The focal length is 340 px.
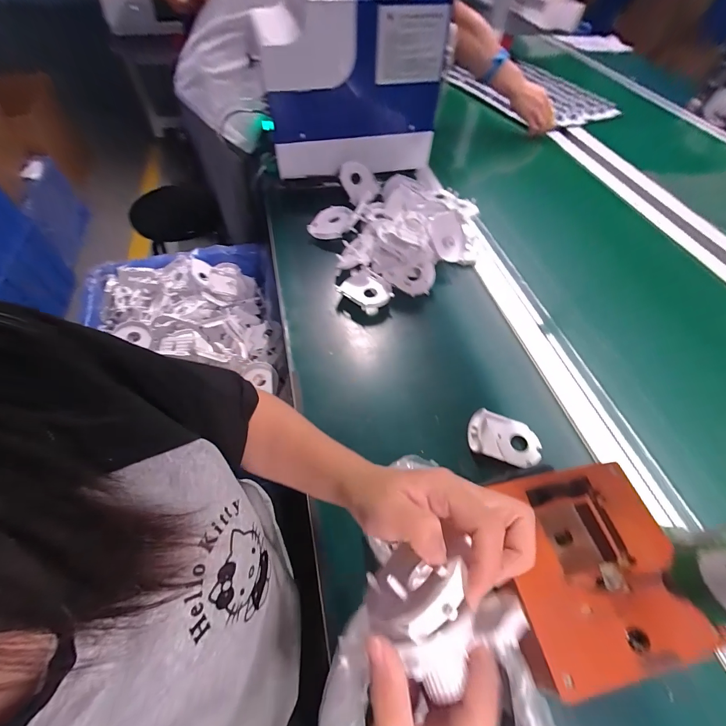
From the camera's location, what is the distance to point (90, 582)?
0.16 m

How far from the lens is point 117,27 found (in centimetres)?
160.4

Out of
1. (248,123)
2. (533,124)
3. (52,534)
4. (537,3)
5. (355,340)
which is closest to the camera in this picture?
(52,534)

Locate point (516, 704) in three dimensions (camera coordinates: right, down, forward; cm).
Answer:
(12.4, 27.4, 27.0)

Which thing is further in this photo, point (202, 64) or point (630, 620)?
point (202, 64)

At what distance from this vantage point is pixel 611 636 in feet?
0.85

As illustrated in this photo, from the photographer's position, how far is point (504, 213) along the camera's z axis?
3.359ft

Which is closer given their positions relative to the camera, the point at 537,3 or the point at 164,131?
the point at 537,3

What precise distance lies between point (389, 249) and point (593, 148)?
759mm

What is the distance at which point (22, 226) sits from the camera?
1.10 m

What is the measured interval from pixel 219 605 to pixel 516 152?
116.1 centimetres

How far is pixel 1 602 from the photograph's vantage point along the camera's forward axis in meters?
0.14

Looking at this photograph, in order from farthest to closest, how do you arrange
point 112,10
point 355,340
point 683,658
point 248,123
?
point 112,10 > point 248,123 > point 355,340 > point 683,658

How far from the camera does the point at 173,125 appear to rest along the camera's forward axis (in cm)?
176.0

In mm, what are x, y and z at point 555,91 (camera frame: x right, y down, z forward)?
(578, -818, 1011)

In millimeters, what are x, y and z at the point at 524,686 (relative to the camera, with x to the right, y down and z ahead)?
(132, 264, 274)

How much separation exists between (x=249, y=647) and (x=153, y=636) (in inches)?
3.70

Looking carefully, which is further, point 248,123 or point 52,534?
point 248,123

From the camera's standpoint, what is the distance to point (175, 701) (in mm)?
207

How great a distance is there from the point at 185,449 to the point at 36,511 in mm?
86

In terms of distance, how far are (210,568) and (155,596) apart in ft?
0.14

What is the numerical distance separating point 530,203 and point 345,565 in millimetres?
1067

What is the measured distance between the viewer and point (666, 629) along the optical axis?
10.33 inches
